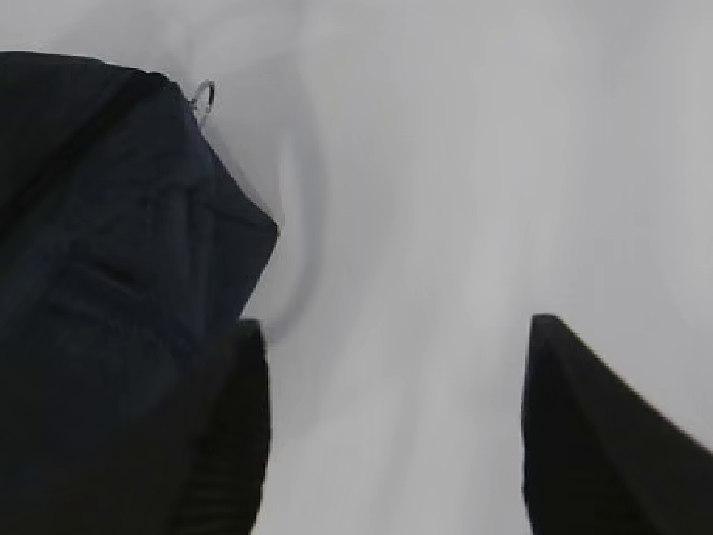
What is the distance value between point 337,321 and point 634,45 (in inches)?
9.55

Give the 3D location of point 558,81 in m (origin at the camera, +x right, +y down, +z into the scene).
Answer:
(0.121, -0.111, 0.443)

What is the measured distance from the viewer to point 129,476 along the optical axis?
79 millimetres

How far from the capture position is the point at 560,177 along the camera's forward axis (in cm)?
43.6

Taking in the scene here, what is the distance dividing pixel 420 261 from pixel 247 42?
0.17 metres

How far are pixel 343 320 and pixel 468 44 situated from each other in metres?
0.18

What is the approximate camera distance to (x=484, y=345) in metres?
0.43

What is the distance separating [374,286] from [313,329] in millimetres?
41

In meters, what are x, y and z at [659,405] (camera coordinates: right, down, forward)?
(0.168, 0.076, 0.421)

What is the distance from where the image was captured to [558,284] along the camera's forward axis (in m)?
0.43

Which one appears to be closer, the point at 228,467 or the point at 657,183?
the point at 228,467

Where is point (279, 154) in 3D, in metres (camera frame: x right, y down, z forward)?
(-0.045, -0.066, 0.442)

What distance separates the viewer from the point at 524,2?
44.8 cm

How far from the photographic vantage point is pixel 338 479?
422mm

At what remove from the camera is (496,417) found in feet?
1.39

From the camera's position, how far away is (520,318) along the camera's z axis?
1.405 ft

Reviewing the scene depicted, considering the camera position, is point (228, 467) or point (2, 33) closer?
point (228, 467)

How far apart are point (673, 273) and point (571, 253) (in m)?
0.06

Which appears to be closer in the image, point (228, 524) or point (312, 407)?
point (228, 524)

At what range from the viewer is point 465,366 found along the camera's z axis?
0.43 meters

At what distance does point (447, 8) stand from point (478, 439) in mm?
252
